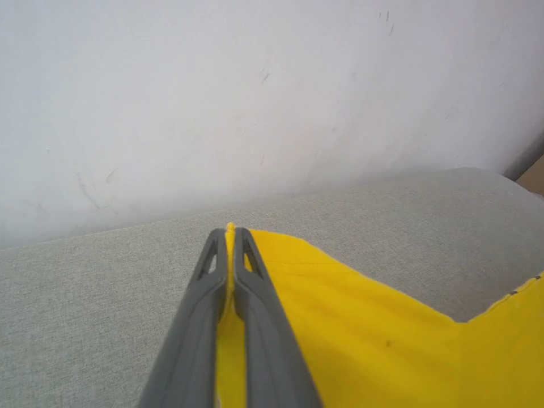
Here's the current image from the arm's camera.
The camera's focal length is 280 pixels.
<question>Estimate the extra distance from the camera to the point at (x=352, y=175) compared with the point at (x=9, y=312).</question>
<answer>roughly 38.0 centimeters</answer>
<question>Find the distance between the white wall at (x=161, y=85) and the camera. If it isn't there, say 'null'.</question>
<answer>roughly 29.5 centimeters</answer>
